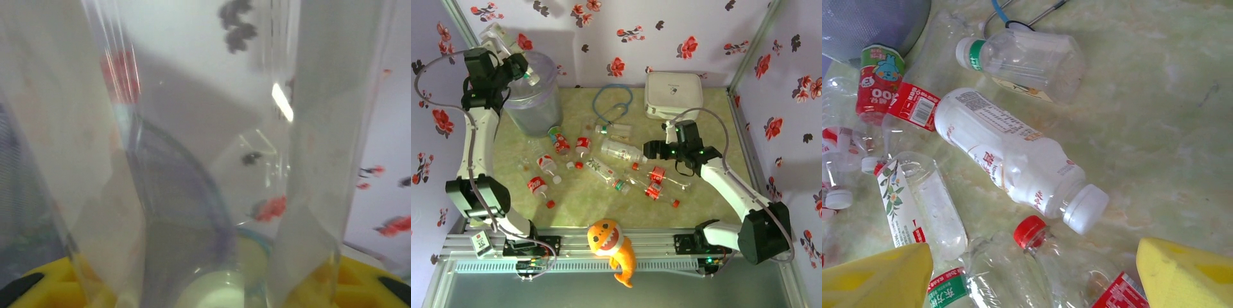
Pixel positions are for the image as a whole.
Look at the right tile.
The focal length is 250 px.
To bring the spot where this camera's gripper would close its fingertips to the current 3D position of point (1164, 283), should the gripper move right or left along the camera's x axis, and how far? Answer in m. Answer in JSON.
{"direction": "right", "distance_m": 0.039}

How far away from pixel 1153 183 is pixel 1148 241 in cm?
15.3

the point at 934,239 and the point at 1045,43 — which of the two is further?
the point at 934,239

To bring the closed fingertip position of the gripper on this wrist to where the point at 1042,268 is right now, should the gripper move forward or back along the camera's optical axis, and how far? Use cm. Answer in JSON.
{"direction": "forward", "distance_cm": 12.4}

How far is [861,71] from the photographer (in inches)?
14.84

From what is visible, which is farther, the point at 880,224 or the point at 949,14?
the point at 949,14

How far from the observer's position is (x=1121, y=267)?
0.703 ft

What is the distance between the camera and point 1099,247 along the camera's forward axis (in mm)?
226

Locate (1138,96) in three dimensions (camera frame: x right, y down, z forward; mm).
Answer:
(108, -58, 248)

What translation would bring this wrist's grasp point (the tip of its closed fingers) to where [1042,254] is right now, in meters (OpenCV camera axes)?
(0.009, 0.052, 0.126)

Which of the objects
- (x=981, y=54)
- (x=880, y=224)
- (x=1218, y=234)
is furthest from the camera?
(x=880, y=224)

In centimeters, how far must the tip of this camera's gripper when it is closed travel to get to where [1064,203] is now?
10.9

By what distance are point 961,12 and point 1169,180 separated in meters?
0.40

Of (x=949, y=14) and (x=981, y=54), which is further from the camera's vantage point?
(x=949, y=14)

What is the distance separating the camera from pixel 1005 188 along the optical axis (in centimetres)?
22.3

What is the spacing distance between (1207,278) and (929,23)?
518mm

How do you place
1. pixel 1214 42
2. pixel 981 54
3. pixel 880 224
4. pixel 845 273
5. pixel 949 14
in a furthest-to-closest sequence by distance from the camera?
pixel 949 14
pixel 880 224
pixel 981 54
pixel 1214 42
pixel 845 273

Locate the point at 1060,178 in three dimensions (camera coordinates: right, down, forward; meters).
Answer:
(0.025, 0.020, 0.202)

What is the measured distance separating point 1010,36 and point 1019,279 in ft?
0.83

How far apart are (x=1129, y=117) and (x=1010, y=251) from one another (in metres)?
0.17

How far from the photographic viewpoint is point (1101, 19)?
0.29 m

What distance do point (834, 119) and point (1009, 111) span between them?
32.4 centimetres

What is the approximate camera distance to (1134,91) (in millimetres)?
250

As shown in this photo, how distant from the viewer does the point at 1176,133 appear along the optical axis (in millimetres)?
224

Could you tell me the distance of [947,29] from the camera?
0.41 m

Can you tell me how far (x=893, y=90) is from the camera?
37.7cm

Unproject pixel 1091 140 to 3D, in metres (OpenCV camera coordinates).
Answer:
(0.063, -0.015, 0.257)
